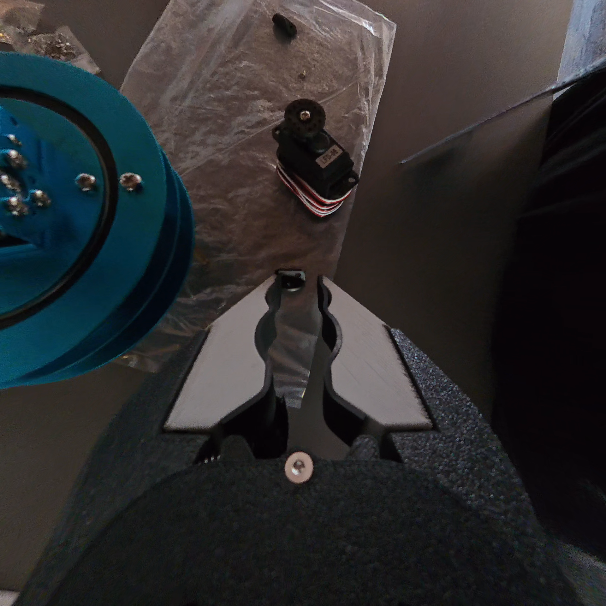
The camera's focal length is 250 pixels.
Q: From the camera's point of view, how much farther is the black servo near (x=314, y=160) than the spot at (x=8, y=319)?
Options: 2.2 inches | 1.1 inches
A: 2.2 inches
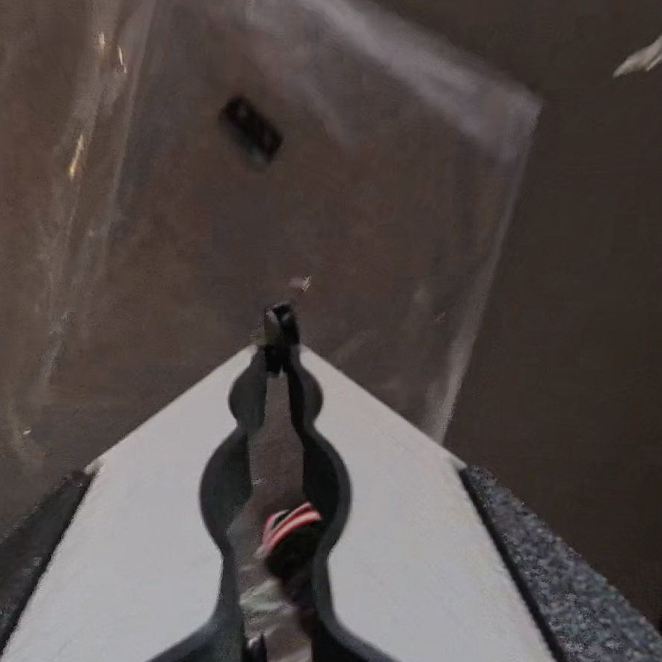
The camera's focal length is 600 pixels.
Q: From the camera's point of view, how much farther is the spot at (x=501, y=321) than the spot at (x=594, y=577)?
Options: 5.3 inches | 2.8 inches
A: 5.3 inches
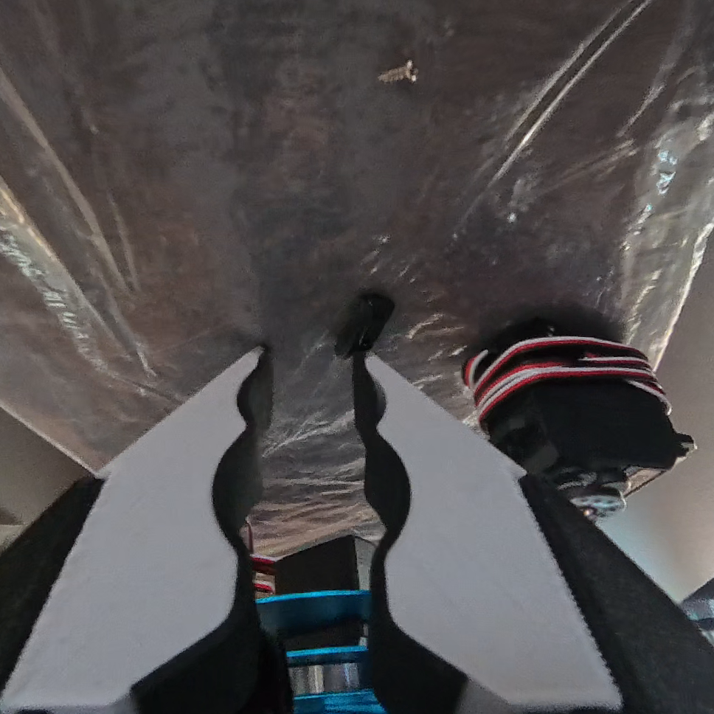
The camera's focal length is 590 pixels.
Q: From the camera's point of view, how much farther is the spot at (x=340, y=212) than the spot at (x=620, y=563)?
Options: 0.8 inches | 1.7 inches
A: 1.7 inches
